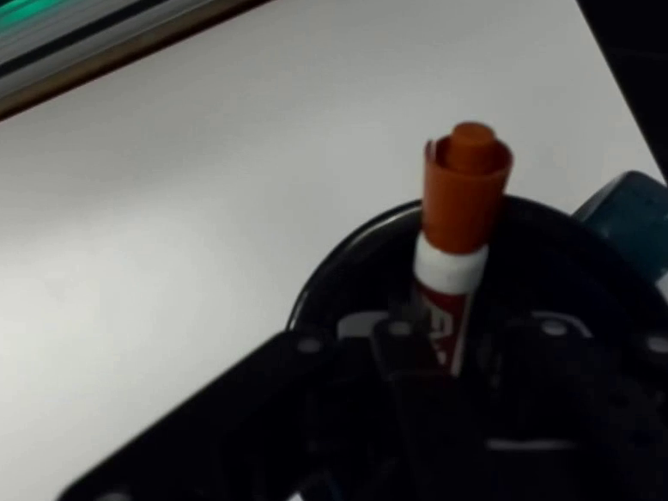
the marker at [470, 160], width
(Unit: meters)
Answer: about 0.017 meters
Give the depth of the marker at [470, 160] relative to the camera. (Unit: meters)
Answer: about 0.133 meters
